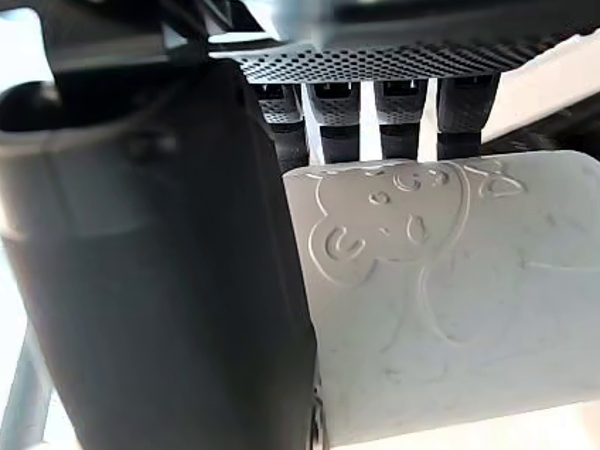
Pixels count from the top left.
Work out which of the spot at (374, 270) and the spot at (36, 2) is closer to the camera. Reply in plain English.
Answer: When the spot at (374, 270) and the spot at (36, 2) are compared by distance to the camera, the closer is the spot at (36, 2).
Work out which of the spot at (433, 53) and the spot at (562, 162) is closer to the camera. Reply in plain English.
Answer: When the spot at (433, 53) and the spot at (562, 162) are compared by distance to the camera, the closer is the spot at (433, 53).
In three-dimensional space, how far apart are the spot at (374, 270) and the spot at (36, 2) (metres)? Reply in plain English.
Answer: Measured point to point, the spot at (374, 270) and the spot at (36, 2) are 0.074 m apart.
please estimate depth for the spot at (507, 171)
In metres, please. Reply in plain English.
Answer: Seen from the camera, the spot at (507, 171) lies at a depth of 0.108 m.
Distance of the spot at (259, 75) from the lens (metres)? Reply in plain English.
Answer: Seen from the camera, the spot at (259, 75) lies at a depth of 0.091 m.
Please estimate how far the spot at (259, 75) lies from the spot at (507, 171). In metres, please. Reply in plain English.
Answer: The real-world distance between the spot at (259, 75) and the spot at (507, 171) is approximately 0.068 m.
